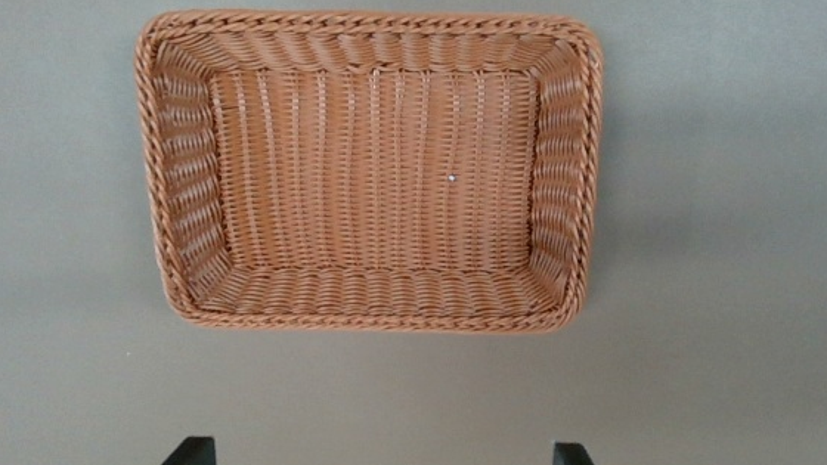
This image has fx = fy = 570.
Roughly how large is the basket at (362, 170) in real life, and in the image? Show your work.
Actual size ≈ 34.5 cm
Opposite edges: (146, 167), (595, 175)
Size in the image = √((595 - 146)² + (175 - 167)²) = 449 px
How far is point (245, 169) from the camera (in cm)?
49.4
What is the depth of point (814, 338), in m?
0.539
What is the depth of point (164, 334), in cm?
54.1
